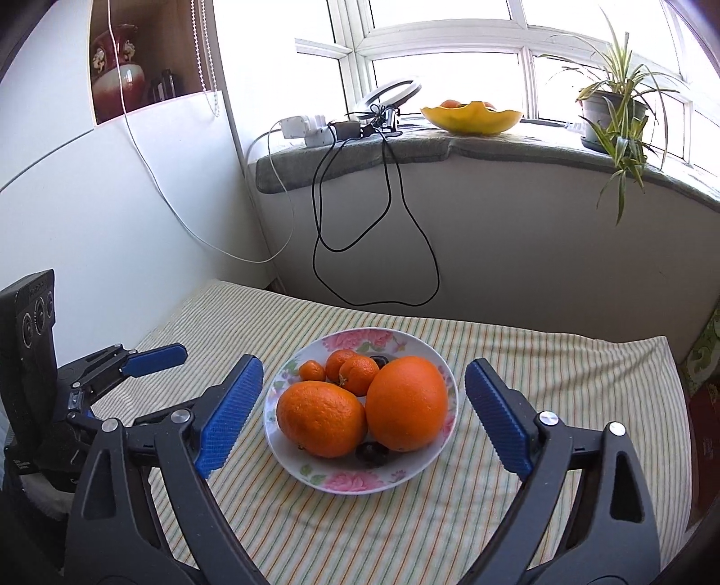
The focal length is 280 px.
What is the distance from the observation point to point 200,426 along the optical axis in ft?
0.209

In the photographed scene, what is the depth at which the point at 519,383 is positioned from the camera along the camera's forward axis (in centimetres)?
23.6

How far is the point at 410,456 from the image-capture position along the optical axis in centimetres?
18.5

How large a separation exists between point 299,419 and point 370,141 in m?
0.426

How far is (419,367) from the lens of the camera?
19.7 centimetres

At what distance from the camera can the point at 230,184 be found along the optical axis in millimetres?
550

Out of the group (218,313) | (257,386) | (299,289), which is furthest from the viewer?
(299,289)

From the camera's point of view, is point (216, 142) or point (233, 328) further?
point (216, 142)

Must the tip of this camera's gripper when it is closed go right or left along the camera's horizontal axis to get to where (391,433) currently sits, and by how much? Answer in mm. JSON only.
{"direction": "right", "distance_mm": 20}

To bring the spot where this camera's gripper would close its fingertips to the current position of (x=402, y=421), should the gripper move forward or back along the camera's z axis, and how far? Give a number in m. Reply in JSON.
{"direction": "forward", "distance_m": 0.041}

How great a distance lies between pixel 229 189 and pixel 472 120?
51.2 cm

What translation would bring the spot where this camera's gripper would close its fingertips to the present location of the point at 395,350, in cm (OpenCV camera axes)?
(3.4, 3.2, 15.2)

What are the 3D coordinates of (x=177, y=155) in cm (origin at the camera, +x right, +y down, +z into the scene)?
(-35.9, -25.2, 40.9)

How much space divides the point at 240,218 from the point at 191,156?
195 mm

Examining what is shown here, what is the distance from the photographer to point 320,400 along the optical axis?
18.6 cm

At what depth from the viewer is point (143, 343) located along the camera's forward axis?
0.384m

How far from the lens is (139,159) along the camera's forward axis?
1.109 ft

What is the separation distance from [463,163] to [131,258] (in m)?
0.583

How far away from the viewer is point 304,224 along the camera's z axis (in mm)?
577

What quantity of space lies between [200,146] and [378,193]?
15.15 inches

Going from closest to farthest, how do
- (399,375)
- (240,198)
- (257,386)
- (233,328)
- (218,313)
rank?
(257,386)
(399,375)
(233,328)
(218,313)
(240,198)

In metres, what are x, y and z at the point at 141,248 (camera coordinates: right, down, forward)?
(-0.399, -0.065, 0.381)

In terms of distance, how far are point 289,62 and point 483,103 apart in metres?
0.604

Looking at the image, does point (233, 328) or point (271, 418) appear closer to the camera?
point (271, 418)

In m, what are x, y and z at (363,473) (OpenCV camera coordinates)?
(0.002, 0.149, 0.182)

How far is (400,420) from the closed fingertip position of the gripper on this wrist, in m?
0.075

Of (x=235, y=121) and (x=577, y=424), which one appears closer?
(x=577, y=424)
